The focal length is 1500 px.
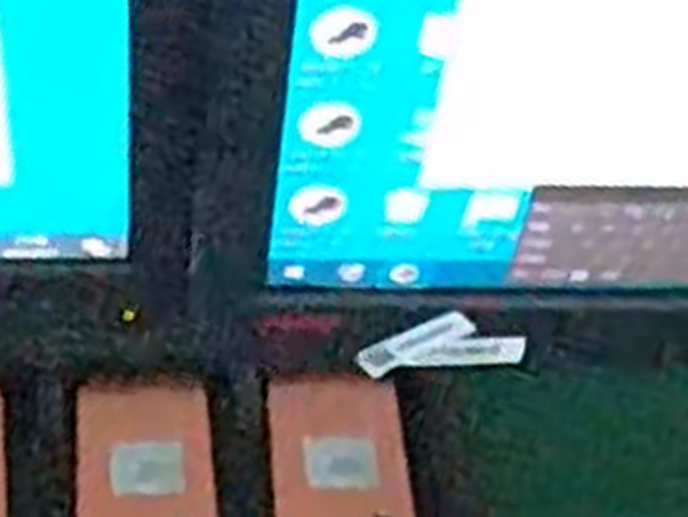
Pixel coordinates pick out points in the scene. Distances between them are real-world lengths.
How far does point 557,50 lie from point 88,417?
1.952 feet

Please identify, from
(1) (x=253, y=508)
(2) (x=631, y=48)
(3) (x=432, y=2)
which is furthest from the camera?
(1) (x=253, y=508)

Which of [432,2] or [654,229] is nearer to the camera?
[432,2]

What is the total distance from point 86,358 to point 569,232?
565 millimetres

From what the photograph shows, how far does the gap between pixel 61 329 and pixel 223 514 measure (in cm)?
14.8

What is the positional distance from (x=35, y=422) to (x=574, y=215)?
57.9cm

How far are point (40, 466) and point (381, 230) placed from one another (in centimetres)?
55.1

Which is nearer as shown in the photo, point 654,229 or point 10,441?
point 654,229

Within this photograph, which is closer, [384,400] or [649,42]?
[649,42]

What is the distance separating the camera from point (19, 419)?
2.876 ft

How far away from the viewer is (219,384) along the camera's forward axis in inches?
35.56

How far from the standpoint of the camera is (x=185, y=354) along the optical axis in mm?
896

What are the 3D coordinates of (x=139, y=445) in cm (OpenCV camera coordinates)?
(-11.7, 10.8, 85.8)

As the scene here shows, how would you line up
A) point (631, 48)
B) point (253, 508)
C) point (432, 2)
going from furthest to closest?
1. point (253, 508)
2. point (631, 48)
3. point (432, 2)

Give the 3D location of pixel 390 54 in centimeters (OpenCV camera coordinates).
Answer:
(0.9, -4.1, 30.9)

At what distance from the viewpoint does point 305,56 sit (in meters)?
0.308

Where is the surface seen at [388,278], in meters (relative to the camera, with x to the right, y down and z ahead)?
(0.011, 0.005, 0.367)

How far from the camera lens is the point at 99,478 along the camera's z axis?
845 millimetres

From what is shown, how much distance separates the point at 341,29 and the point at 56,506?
1.941 ft

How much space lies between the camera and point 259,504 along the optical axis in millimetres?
862

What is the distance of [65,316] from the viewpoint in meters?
0.885

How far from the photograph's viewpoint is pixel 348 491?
34.32 inches

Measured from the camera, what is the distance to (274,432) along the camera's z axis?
35.13 inches
